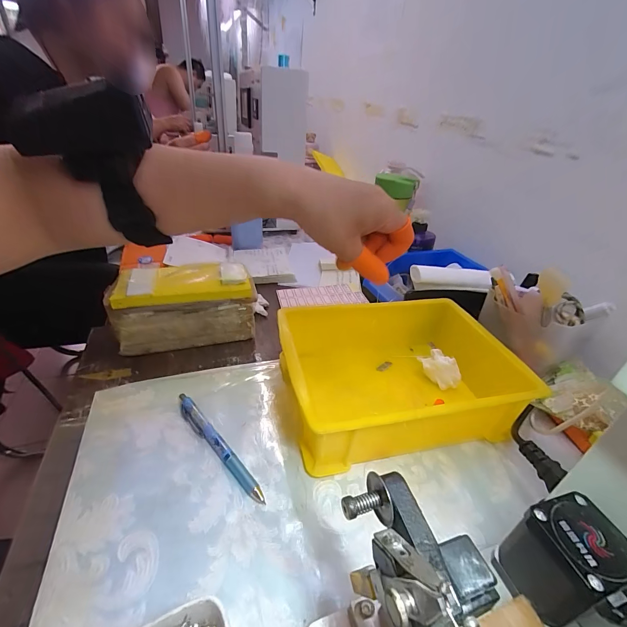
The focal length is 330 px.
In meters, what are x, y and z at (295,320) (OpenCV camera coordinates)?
(-0.021, 0.009, 0.390)

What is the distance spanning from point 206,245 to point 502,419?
57.3cm

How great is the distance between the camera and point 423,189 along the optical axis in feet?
2.195

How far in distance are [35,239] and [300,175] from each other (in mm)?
184

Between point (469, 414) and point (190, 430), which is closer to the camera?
point (469, 414)

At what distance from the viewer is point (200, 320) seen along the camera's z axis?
40.9 centimetres

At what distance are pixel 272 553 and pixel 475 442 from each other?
224 millimetres

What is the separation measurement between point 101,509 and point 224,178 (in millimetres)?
272

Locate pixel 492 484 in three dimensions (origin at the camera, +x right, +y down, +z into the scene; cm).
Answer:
(16.9, 16.1, 30.9)

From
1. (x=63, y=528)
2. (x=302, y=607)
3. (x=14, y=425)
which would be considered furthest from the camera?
(x=14, y=425)

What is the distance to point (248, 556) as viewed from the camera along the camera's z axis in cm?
24.1

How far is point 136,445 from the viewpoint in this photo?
0.306 metres

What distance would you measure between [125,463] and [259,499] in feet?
0.411

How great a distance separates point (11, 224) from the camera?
0.700 ft

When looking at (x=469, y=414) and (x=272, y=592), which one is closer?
(x=272, y=592)

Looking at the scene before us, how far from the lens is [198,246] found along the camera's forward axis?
0.653 metres

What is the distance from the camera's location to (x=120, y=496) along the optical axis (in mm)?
267

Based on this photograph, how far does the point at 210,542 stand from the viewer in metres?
0.247

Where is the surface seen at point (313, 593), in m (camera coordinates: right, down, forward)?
(0.000, 0.194, 0.227)

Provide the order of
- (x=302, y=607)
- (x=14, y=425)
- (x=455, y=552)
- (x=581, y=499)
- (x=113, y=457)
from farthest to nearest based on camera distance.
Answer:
(x=14, y=425), (x=113, y=457), (x=302, y=607), (x=581, y=499), (x=455, y=552)

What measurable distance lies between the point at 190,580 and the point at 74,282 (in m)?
0.773

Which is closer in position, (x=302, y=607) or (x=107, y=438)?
(x=302, y=607)

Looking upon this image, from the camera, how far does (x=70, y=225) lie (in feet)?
0.730
